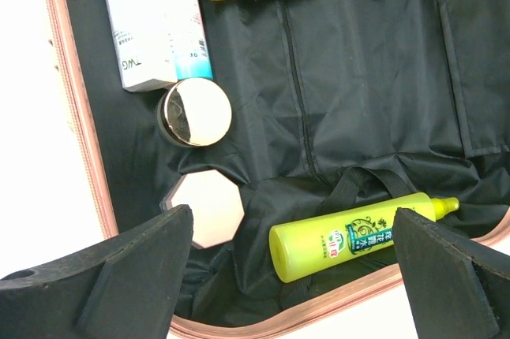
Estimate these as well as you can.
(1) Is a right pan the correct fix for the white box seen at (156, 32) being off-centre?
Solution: No.
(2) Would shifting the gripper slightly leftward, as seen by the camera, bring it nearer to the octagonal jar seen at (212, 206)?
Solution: Yes.
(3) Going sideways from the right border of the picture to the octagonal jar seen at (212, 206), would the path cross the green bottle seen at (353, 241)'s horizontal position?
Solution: Yes.
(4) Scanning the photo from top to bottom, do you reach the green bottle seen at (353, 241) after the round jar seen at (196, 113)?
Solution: Yes.
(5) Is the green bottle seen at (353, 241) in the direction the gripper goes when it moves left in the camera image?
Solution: No.
